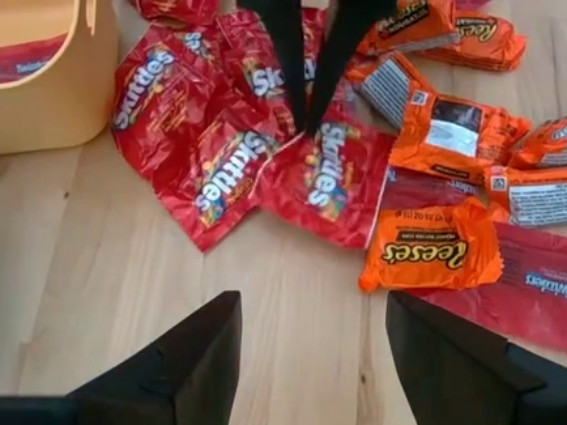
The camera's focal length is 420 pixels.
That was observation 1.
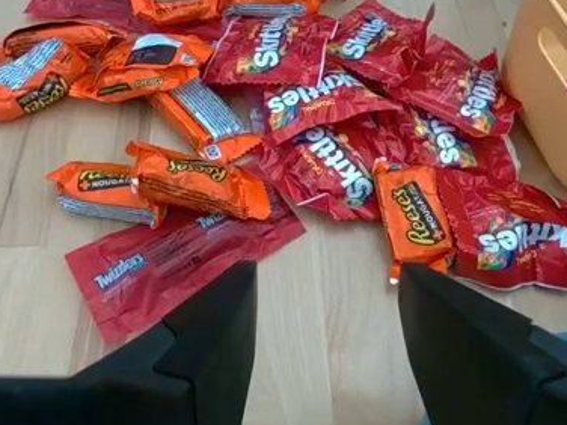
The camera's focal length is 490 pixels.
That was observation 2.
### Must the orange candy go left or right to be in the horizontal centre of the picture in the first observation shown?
Left.

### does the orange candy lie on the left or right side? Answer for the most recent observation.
Left.

